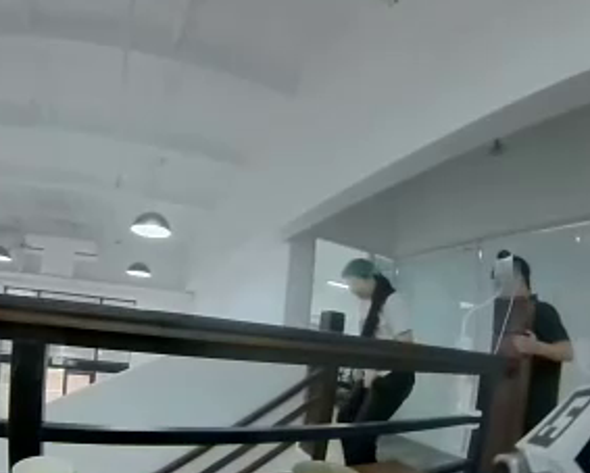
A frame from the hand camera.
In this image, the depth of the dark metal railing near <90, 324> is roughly 1.4 feet.
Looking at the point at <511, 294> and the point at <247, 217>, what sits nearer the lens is the point at <511, 294>.
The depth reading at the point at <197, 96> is 11.3 feet.
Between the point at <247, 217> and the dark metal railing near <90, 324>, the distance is 12.5 feet.
